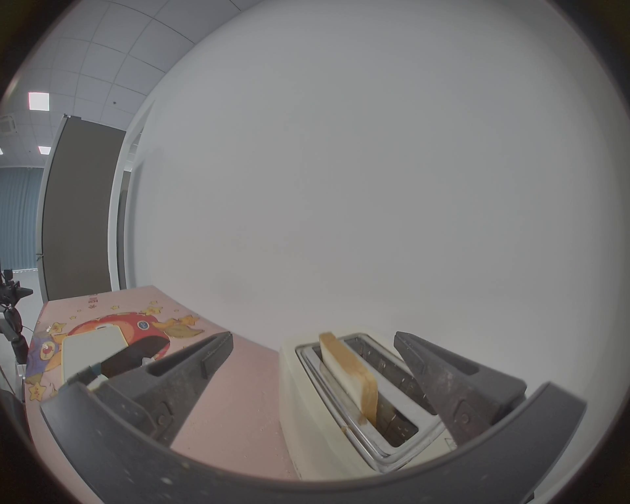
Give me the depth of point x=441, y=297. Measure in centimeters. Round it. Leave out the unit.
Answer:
24
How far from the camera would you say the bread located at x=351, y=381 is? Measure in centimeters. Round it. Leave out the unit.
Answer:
10
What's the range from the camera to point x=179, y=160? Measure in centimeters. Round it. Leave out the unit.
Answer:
54
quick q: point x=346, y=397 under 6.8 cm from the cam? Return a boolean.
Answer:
False
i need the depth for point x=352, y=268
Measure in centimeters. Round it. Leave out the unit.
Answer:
30
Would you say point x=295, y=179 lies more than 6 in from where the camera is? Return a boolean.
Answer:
True
